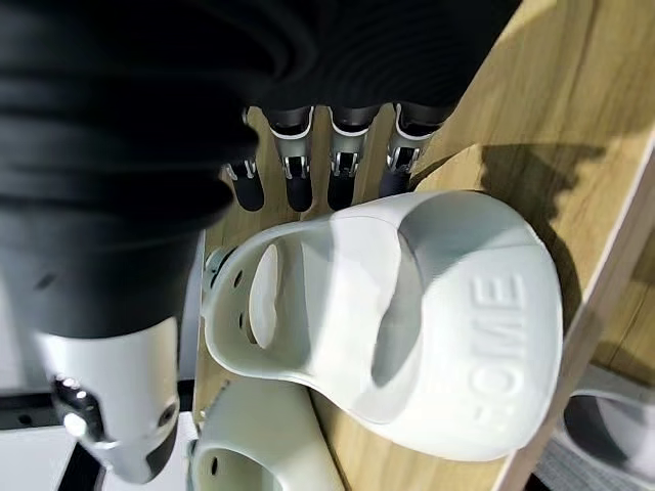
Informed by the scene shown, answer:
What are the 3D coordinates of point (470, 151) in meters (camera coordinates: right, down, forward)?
(0.059, -0.041, 0.121)

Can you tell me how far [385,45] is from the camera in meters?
0.061

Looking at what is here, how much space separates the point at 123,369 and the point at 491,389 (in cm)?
8.1

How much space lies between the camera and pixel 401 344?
0.309ft

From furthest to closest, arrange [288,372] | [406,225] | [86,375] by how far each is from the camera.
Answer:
[288,372], [406,225], [86,375]

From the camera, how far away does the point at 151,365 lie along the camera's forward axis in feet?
0.217

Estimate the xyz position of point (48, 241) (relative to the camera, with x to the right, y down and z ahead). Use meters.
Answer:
(-0.039, -0.003, 0.048)

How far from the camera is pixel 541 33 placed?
9.5 cm

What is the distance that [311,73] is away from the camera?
6.4cm

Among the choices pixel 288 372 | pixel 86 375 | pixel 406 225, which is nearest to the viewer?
pixel 86 375

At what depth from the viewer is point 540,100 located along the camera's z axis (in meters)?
0.096

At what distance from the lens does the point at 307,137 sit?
129 mm

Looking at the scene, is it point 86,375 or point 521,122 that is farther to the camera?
point 521,122

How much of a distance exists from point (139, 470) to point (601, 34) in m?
0.160

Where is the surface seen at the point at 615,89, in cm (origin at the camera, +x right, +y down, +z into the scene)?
(7.4, -4.2, 7.8)

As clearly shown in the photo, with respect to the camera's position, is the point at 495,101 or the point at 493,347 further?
the point at 495,101

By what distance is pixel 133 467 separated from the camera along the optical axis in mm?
78

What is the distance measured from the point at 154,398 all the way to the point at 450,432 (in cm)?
7.3

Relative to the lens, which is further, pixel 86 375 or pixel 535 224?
pixel 535 224

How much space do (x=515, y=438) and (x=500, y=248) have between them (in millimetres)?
47

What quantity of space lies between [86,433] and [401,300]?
8.1 cm

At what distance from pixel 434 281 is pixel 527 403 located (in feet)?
0.114

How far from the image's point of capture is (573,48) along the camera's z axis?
87 mm
